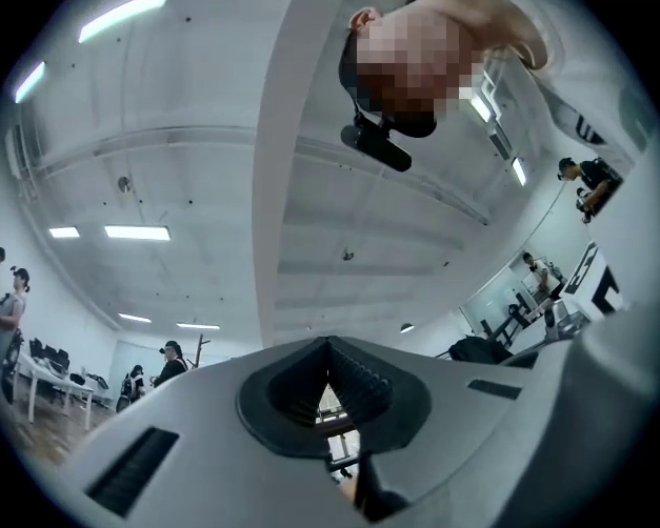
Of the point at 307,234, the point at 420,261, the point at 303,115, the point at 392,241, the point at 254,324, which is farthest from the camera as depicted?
the point at 254,324

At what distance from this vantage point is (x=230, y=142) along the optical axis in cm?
144.7

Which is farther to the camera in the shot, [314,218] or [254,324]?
[254,324]

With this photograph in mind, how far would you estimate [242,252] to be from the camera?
291.3 centimetres

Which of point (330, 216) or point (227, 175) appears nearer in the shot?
point (227, 175)

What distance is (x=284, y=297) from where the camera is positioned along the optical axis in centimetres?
406.6

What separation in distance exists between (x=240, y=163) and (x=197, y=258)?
2.15m

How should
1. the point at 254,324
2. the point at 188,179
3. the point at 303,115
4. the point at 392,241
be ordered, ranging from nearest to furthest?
the point at 303,115, the point at 188,179, the point at 392,241, the point at 254,324

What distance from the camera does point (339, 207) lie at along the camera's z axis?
255.1cm

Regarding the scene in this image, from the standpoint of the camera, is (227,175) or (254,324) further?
(254,324)

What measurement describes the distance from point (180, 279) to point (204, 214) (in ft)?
6.78

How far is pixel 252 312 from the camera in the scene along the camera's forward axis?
4.50m

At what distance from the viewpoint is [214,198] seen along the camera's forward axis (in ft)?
6.57

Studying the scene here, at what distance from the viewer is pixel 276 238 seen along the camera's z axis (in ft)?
3.74

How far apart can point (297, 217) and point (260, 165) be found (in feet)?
6.13

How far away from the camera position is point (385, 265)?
3916 mm

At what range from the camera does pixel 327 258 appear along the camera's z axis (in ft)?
11.14

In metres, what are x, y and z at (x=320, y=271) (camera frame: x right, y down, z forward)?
(-0.218, 0.183, 3.655)

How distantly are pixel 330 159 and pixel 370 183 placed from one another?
0.77m

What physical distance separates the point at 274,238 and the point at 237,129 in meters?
1.56

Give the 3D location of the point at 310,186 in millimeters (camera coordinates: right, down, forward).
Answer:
(-291, -1139, 2189)

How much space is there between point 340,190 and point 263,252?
1.70 m

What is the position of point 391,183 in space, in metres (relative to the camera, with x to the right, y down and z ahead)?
(0.993, -1.304, 2.331)
